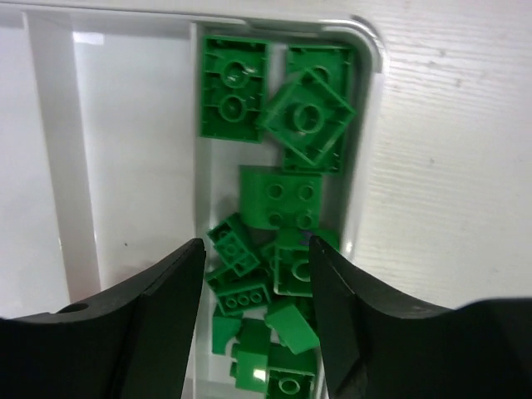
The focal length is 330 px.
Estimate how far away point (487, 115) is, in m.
0.182
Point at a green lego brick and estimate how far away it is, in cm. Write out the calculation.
Position in the image: (235, 61)
Edge pixels: (232, 139), (236, 38)
Size in the image = √((236 - 232)² + (139 - 38)²) = 101 px
Physical size ≈ 4.7 cm
Depth = focal length × physical size / size in the image = 330 × 4.7 / 101 = 15.4 cm
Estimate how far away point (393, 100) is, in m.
0.184
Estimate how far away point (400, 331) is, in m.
0.046
